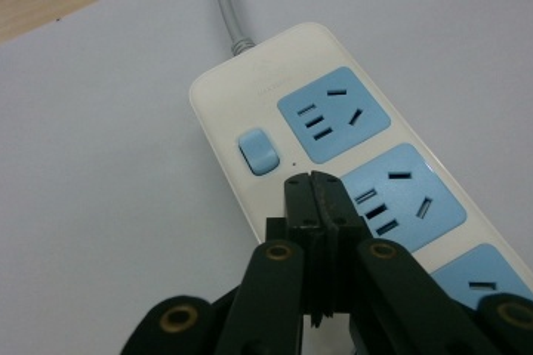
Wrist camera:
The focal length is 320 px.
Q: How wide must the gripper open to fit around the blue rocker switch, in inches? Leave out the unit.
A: 0.4
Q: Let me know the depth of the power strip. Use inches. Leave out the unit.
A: 5.1
